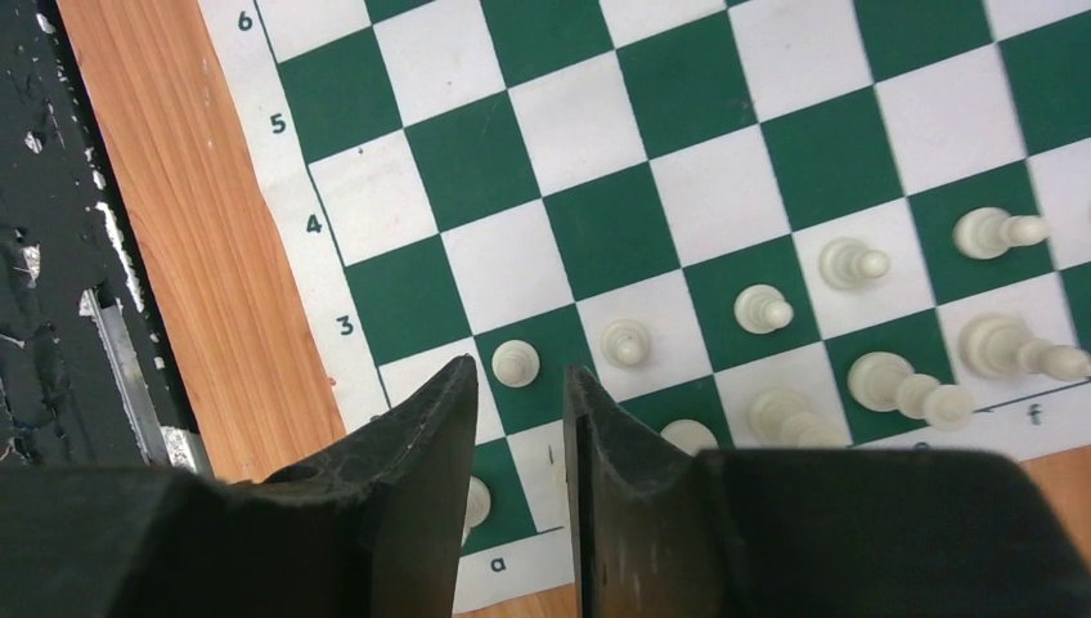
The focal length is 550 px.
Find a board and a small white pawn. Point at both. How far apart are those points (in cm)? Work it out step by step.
Board: at (547, 168), depth ≈ 18.5 cm
Small white pawn: at (990, 231), depth ≈ 16.9 cm
Gap across the image ≈ 13.9 cm
Depth gap = 18.5 - 16.9 = 1.6 cm
Total distance = √(gap across the image² + depth gap²) = √(13.9² + 1.6²) = 14.0 cm
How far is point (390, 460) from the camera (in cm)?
8.2
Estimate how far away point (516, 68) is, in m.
0.183
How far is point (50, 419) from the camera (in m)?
0.210
